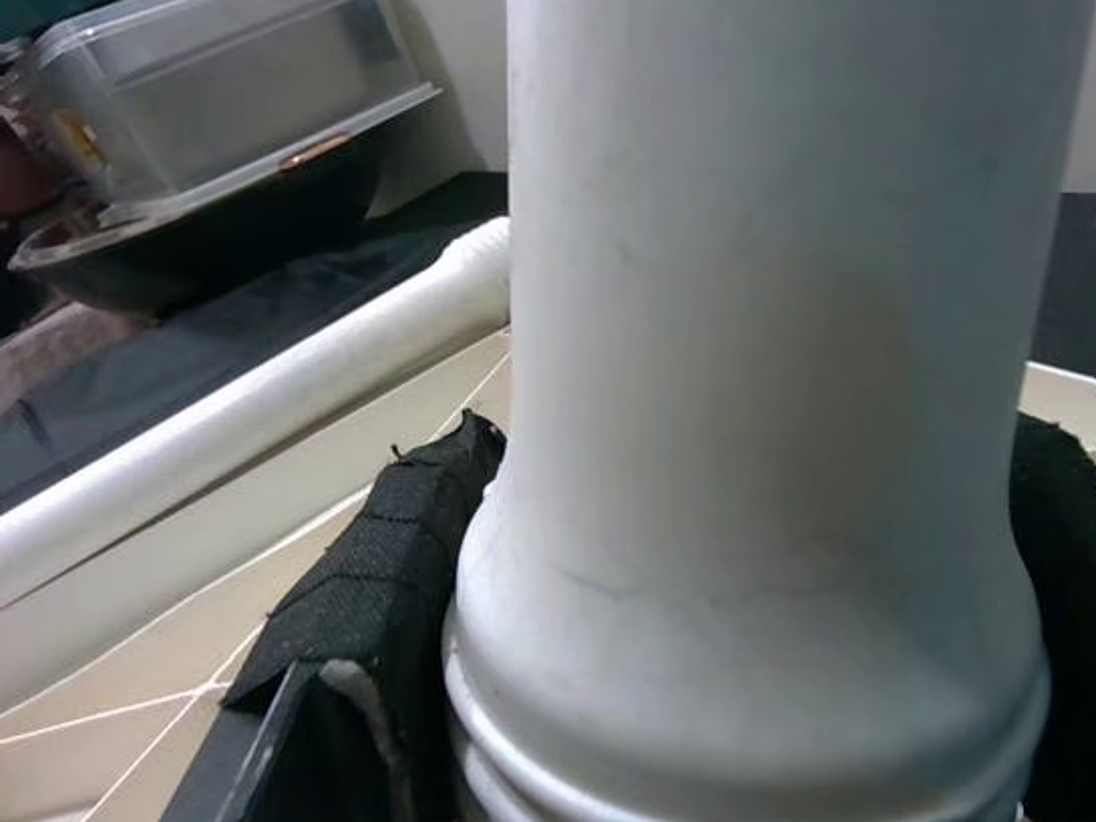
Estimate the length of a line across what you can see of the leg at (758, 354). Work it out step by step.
True span ≈ 4.1 cm
Opposite edges: (513, 334), (1020, 376)
Span in the image = √((1020 − 513)² + (376 − 334)²) = 509 px
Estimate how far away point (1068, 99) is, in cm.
6.1
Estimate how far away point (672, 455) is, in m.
0.059
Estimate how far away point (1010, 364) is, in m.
0.066
